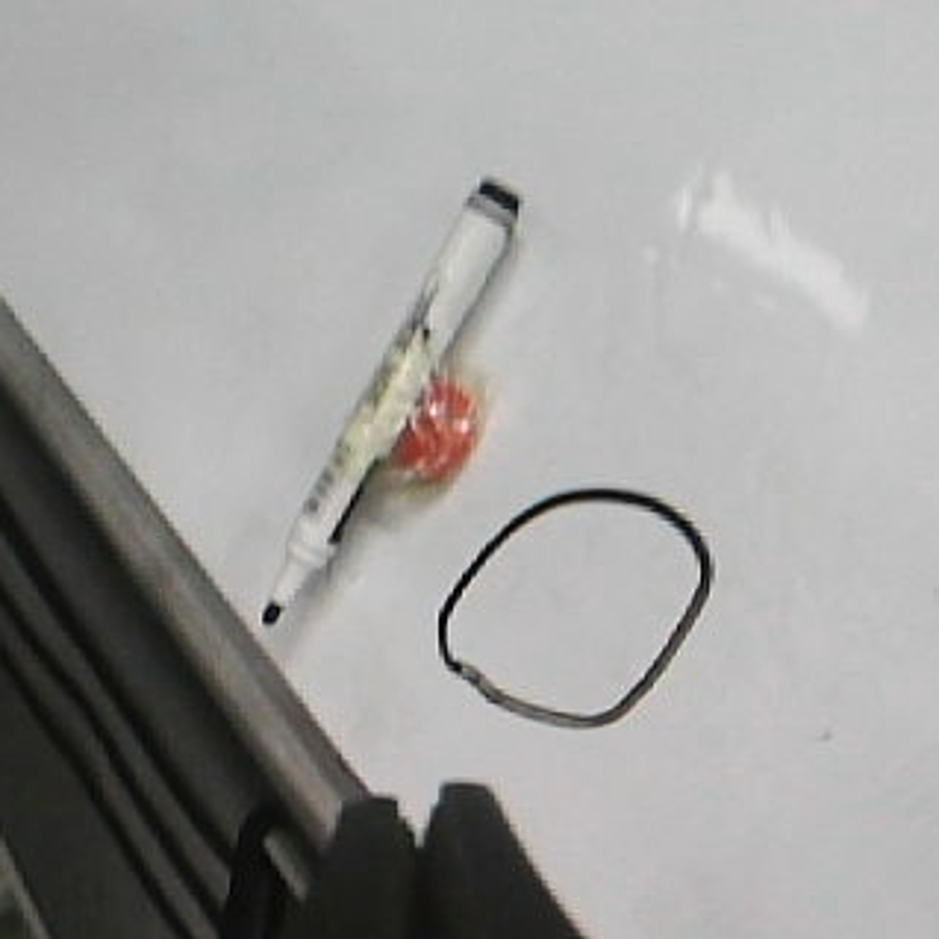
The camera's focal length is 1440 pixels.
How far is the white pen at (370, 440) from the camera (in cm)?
41.0
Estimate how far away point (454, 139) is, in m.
0.431
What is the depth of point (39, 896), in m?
0.845
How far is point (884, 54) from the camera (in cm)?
34.8
